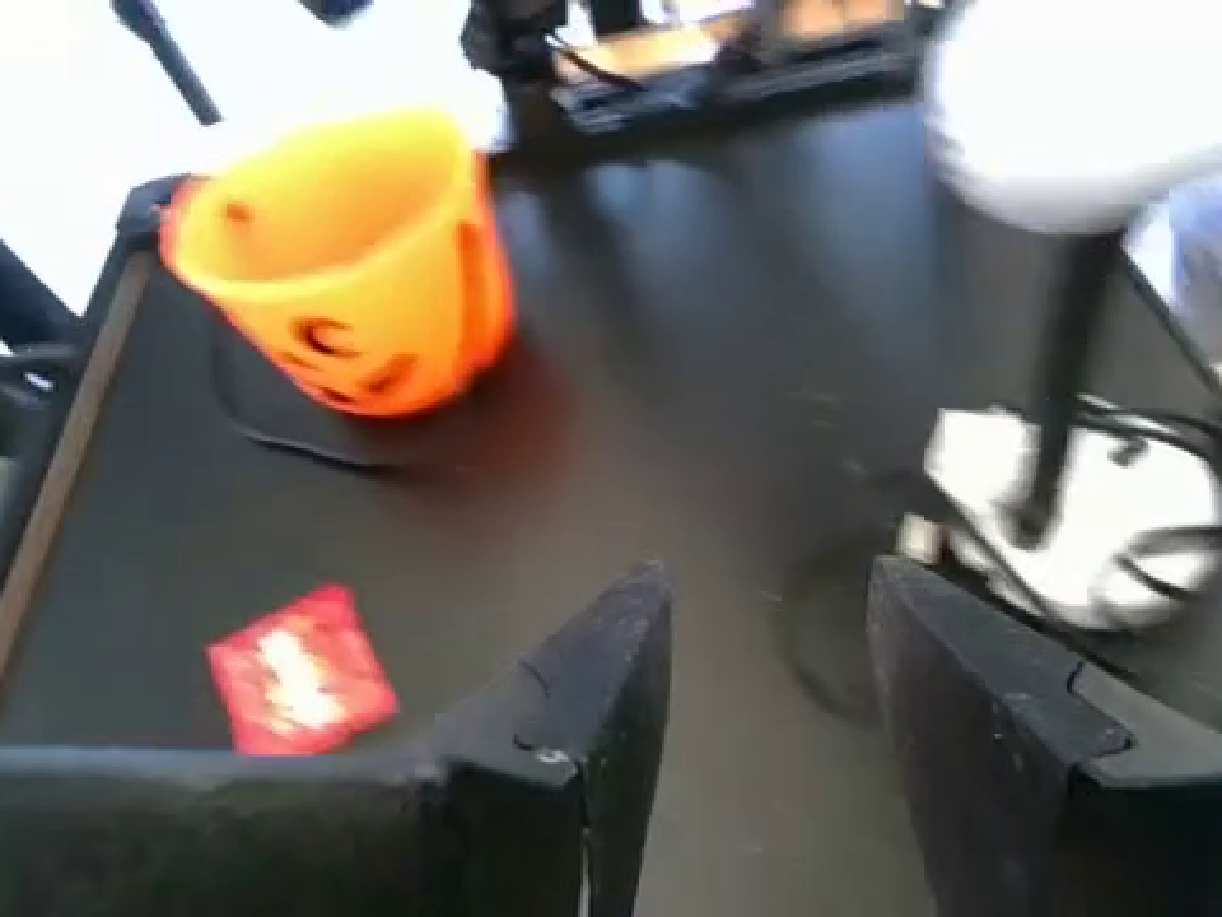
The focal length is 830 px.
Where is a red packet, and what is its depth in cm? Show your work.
Pixel: (299, 671)
Edges: (228, 712), (370, 650)
Apparent span = √((370 - 228)² + (712 - 650)²) = 155 px
Actual span ≈ 8.0 cm
Distance = focal length × actual span / apparent span = 830 × 8.0 / 155 = 42.8 cm
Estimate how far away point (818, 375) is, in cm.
51.4
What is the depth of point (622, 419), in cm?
51.6
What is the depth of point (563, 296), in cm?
59.0
